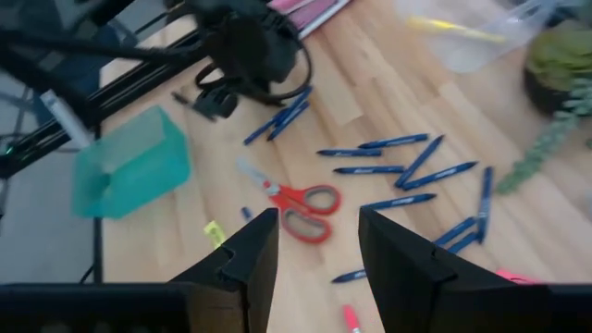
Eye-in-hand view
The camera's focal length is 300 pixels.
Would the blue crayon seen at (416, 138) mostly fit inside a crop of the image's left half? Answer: no
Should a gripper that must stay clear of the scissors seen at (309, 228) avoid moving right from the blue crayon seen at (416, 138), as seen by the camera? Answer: no
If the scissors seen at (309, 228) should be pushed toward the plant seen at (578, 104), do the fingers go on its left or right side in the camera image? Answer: left
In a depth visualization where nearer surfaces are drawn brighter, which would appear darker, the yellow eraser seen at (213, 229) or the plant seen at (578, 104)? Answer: the yellow eraser
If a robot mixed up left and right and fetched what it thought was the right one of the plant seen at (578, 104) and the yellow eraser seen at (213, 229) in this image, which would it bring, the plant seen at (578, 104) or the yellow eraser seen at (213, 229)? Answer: the yellow eraser
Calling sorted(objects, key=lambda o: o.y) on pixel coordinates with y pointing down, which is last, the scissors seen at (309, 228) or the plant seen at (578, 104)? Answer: the scissors
